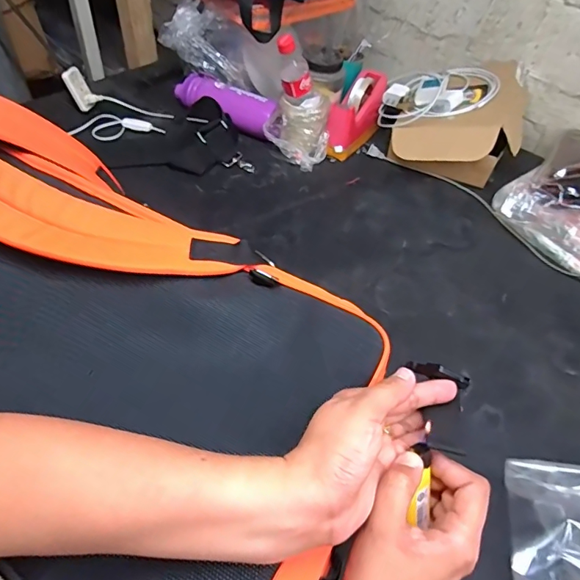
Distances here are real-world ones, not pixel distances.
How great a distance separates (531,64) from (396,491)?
1034 millimetres

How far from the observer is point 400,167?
0.92m

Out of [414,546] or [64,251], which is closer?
[414,546]

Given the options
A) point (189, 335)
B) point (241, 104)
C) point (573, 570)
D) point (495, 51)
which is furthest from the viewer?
point (495, 51)

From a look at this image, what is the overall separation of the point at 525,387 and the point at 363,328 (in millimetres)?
367

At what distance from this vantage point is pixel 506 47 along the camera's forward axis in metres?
0.98

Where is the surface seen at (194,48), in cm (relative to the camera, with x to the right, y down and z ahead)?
(-19.4, -49.2, 91.7)

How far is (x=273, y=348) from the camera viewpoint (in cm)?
37.6

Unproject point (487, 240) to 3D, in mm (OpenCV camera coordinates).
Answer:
(355, -89, 809)

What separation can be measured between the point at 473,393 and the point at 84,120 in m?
0.90

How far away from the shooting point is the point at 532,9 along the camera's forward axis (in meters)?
0.92

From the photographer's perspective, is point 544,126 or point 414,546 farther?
point 544,126

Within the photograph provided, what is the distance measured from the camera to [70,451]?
0.787ft

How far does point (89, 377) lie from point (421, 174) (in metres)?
0.76

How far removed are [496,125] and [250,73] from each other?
50.8 centimetres

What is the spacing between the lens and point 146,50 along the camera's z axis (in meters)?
1.26

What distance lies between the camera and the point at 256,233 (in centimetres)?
76.8

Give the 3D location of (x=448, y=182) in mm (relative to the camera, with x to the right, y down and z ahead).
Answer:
(321, -217, 908)

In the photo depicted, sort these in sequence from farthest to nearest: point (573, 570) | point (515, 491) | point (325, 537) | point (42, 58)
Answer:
1. point (42, 58)
2. point (515, 491)
3. point (573, 570)
4. point (325, 537)

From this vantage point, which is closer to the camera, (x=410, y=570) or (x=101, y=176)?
(x=410, y=570)

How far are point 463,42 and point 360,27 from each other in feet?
0.80

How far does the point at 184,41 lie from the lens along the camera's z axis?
0.91m

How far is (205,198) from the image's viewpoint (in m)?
0.81
